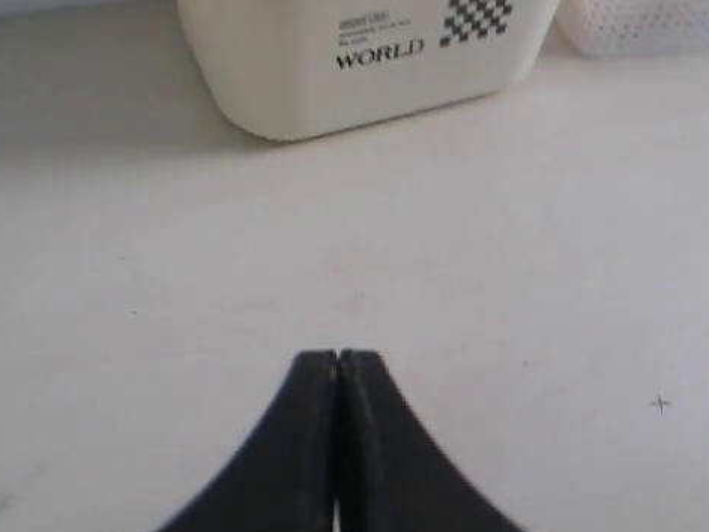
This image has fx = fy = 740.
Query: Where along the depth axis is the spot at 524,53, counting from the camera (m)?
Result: Its depth is about 0.460 m.
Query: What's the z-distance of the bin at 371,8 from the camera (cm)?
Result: Depth: 37.9 cm.
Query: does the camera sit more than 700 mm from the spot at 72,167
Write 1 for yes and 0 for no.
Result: 0
